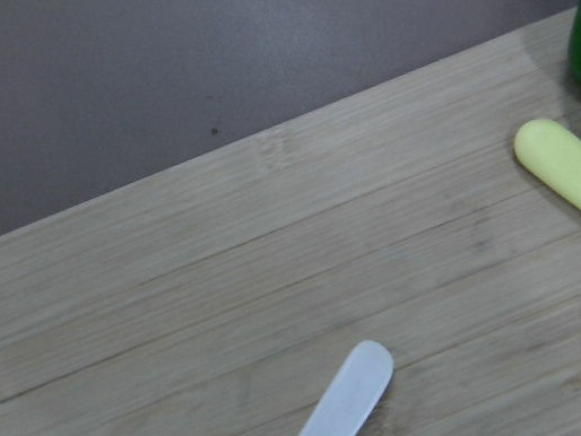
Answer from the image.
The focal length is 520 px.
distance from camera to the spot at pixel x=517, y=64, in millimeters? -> 216 mm or so.
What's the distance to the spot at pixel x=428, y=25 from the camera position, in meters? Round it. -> Maybe 0.24 m.
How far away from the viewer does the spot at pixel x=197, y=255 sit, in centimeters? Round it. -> Around 21 cm.
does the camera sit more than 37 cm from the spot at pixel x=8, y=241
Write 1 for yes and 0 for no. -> 0
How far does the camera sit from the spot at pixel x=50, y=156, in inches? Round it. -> It's about 10 in away.
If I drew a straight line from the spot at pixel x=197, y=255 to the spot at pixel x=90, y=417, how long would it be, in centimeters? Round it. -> It comes to 7 cm.
